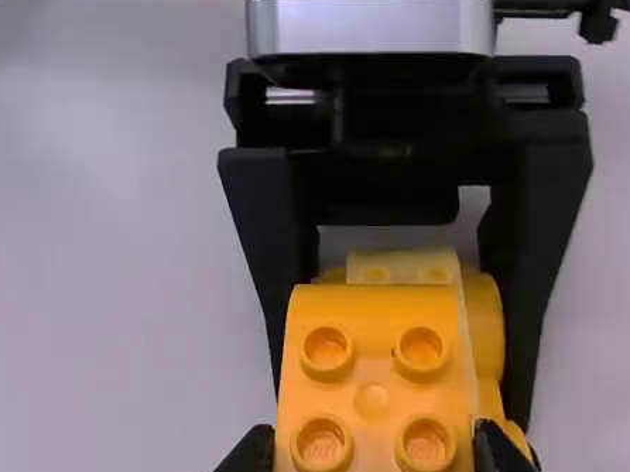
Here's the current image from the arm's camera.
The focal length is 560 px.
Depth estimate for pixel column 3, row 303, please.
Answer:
Approximately 21.3 centimetres.
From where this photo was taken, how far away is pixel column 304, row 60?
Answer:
Approximately 9.6 centimetres.
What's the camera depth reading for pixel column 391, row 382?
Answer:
Approximately 9.1 centimetres.
